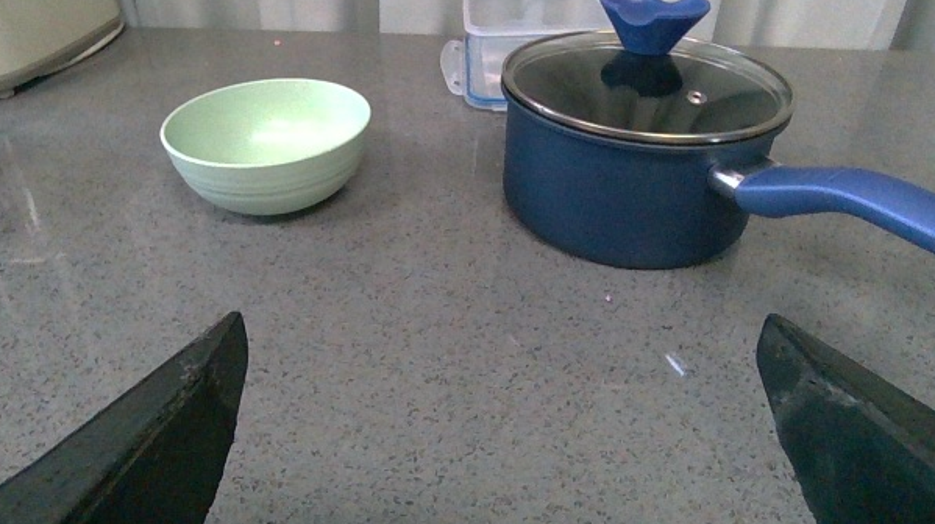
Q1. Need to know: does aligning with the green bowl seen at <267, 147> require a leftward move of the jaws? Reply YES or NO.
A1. YES

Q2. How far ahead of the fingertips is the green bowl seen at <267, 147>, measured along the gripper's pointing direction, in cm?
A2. 34.7 centimetres

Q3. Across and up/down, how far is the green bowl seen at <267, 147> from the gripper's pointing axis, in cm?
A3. left 13.9 centimetres, down 13.8 centimetres

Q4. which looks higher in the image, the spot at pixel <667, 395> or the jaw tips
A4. the jaw tips

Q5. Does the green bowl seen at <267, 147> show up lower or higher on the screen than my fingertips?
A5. higher

